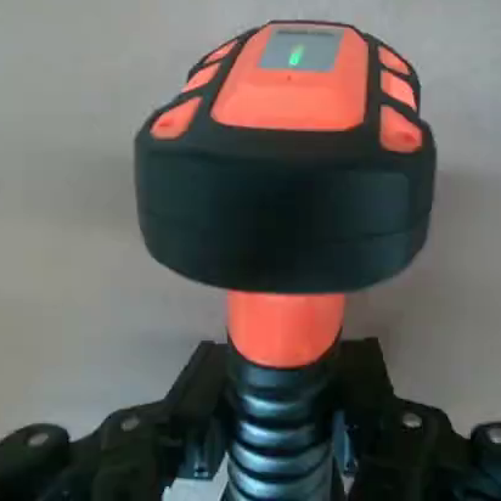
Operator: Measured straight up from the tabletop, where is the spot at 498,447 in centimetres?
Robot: about 9.5 cm
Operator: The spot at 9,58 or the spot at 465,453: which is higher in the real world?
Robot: the spot at 465,453
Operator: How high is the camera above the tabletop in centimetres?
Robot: about 17.9 cm
